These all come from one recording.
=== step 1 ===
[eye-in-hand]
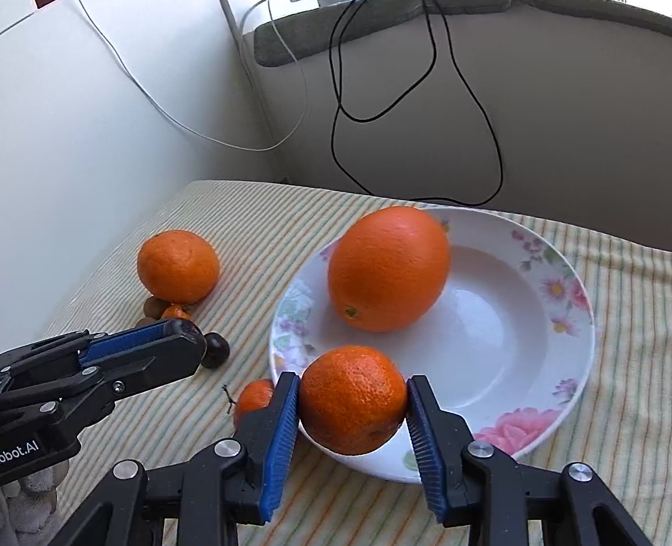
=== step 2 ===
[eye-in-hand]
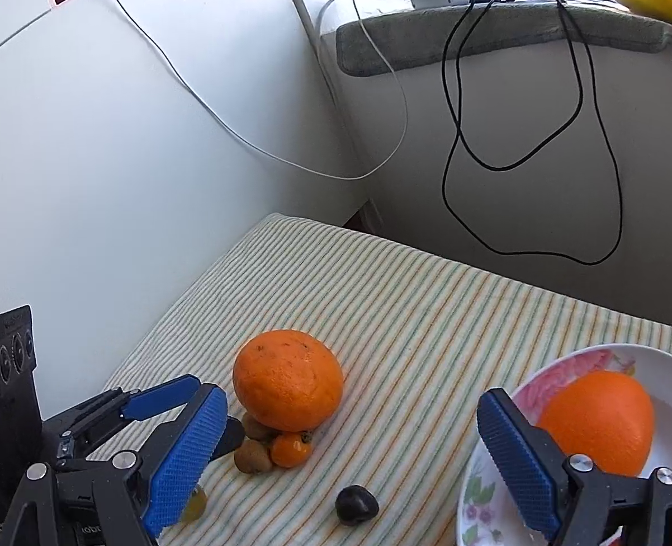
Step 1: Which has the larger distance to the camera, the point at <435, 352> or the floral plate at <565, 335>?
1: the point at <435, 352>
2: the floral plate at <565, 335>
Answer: 1: the point at <435, 352>
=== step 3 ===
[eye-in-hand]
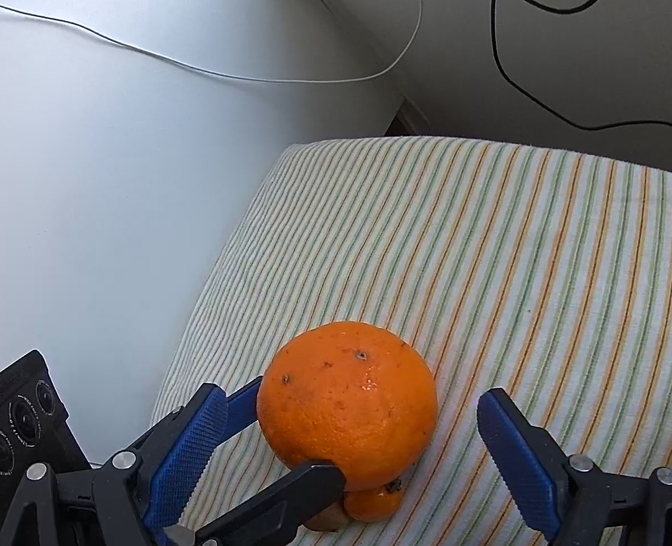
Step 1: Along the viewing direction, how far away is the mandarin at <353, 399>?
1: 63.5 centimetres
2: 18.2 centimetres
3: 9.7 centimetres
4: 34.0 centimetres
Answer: 3: 9.7 centimetres
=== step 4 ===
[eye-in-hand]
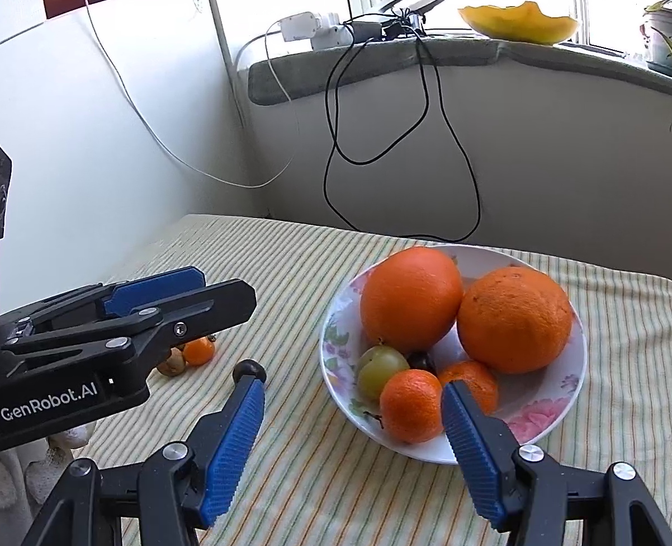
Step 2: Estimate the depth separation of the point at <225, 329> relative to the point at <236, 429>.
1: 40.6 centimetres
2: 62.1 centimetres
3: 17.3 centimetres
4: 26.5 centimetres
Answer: 3: 17.3 centimetres
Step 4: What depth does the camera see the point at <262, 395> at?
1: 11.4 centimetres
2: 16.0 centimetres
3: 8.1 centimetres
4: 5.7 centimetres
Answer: 1: 11.4 centimetres
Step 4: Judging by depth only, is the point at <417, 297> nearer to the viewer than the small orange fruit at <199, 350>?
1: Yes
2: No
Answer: 1: Yes
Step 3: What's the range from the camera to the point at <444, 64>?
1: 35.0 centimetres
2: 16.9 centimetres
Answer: 1: 35.0 centimetres
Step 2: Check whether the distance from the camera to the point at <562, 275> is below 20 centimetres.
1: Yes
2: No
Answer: 2: No
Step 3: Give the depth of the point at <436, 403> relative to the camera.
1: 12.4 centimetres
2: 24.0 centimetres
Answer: 1: 12.4 centimetres
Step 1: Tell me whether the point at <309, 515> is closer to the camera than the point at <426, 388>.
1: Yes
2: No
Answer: 2: No
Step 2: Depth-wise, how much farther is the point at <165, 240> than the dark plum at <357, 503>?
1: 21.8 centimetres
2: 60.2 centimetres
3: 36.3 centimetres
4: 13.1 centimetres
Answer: 1: 21.8 centimetres
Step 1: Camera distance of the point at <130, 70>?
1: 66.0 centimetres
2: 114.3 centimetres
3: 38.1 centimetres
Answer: 3: 38.1 centimetres
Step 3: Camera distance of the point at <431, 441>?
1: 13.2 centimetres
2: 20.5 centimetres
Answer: 1: 13.2 centimetres
